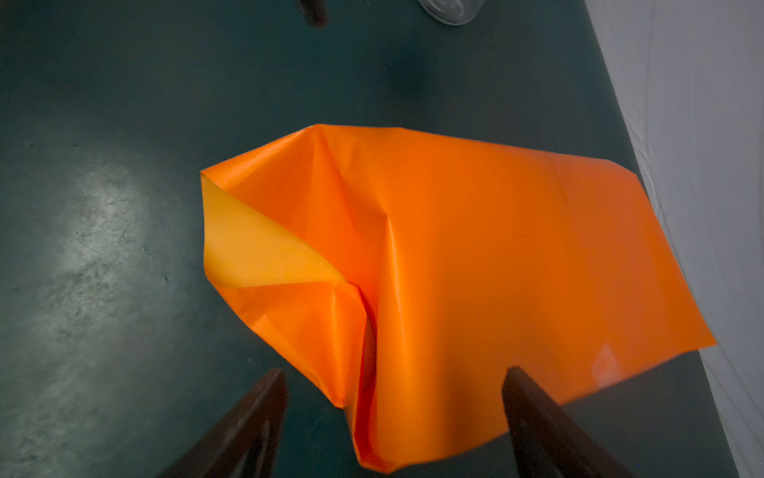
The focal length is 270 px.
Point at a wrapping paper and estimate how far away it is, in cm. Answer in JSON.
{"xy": [420, 261], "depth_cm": 12.3}
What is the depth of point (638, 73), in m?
0.41
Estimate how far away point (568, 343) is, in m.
0.14
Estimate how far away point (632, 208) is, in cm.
20.0
